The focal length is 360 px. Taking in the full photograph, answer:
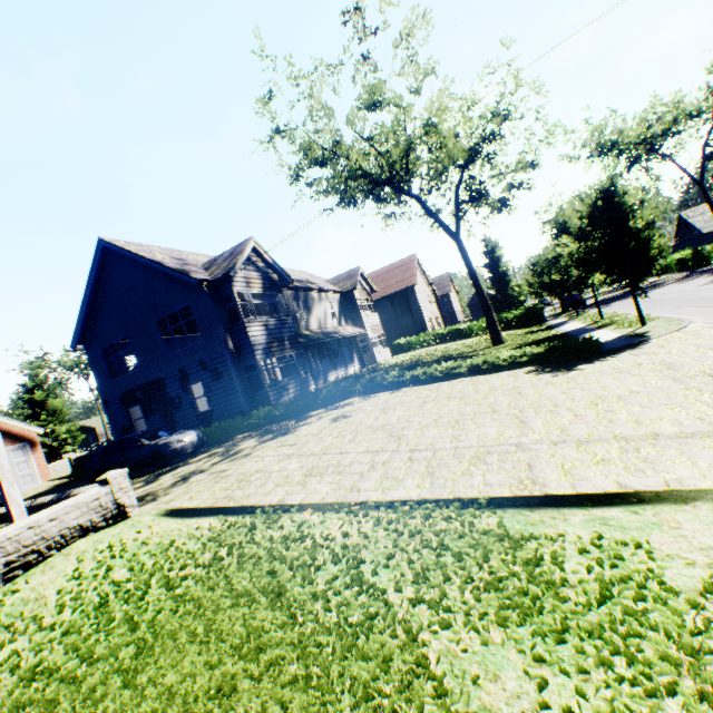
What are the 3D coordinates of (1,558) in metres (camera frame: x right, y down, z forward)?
(-5.93, 3.38, 5.95)

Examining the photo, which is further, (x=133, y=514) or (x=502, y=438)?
(x=133, y=514)

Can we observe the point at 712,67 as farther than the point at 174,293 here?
Yes

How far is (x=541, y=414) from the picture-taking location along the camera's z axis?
24.8ft

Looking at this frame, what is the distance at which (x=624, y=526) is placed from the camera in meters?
3.81

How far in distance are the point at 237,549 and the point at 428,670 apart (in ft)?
11.2

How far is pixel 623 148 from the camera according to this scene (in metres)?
40.6

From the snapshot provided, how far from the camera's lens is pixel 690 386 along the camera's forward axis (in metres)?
7.13

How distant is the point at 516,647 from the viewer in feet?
9.18

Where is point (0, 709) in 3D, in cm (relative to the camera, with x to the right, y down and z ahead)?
(-338, 335, 338)

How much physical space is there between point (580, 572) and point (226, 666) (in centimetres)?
339

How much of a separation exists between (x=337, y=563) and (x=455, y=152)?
69.9ft

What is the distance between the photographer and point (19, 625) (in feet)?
15.6

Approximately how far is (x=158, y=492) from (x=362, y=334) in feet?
75.8

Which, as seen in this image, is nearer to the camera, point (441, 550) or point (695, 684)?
point (695, 684)

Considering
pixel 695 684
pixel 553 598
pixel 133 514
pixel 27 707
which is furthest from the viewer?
pixel 133 514

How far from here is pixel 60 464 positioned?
28.6 m

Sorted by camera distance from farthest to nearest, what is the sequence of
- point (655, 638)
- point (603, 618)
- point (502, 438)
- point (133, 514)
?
1. point (133, 514)
2. point (502, 438)
3. point (603, 618)
4. point (655, 638)

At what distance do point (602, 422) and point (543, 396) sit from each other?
8.66ft

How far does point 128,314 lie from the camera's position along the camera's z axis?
63.4 feet

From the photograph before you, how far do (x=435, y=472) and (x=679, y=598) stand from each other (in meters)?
3.35

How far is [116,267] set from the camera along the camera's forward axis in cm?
1920

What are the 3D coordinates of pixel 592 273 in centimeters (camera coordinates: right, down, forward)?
(1029, -362, 1557)
